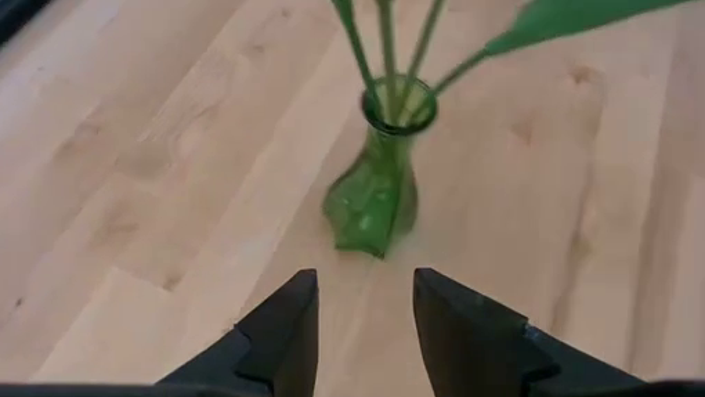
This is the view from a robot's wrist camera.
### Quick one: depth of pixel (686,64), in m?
Roughly 0.430 meters.

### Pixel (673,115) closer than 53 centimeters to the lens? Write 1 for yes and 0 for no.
1

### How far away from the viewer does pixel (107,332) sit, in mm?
Roughly 270 millimeters.

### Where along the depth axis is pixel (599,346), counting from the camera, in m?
The camera is 0.299 meters from pixel (599,346).

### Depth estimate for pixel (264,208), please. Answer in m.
Pixel (264,208) sits about 0.322 meters away.

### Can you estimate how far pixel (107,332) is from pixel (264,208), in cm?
My estimate is 13.2 centimeters.

